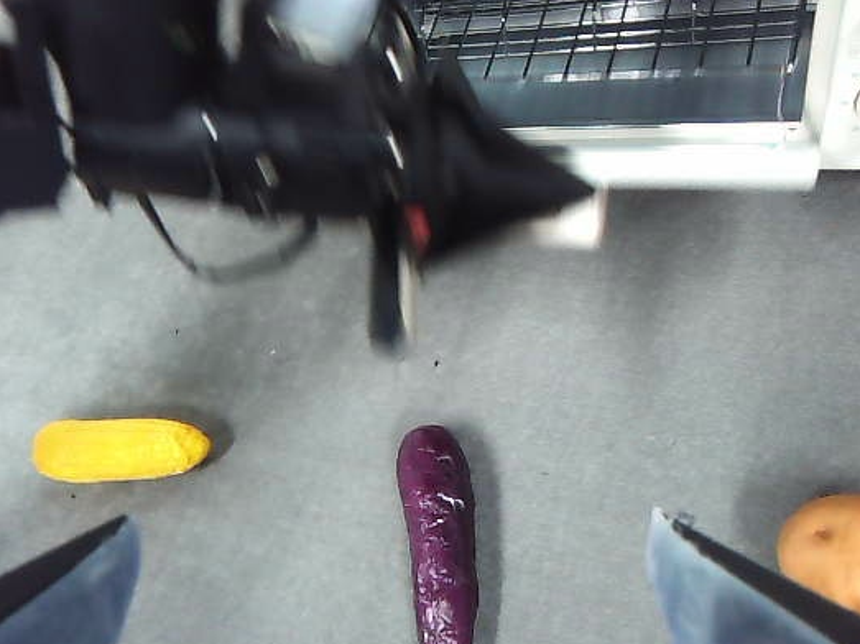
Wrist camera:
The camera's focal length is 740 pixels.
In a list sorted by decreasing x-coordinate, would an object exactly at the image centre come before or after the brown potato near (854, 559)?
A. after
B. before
A. after
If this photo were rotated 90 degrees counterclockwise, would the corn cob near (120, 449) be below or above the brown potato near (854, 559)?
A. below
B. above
A. below
